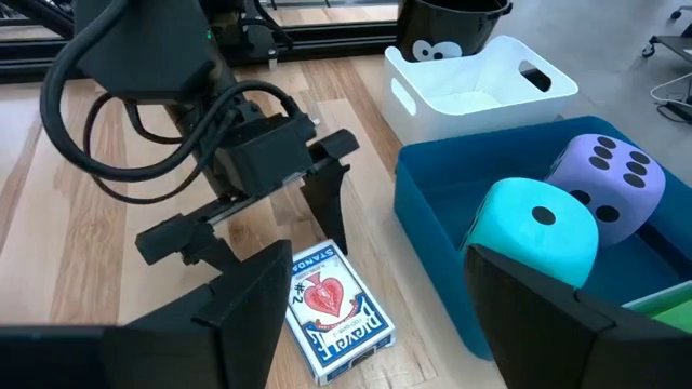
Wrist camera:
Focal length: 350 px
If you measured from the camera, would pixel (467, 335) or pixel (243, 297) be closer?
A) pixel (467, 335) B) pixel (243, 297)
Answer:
B)
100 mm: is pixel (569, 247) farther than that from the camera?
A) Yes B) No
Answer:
A)
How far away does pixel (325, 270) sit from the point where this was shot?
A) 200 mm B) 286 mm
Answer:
B)
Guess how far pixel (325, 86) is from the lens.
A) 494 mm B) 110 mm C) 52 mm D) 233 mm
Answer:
A)
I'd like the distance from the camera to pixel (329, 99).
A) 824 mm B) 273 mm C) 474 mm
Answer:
C)
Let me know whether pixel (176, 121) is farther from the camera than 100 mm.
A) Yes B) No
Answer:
A)
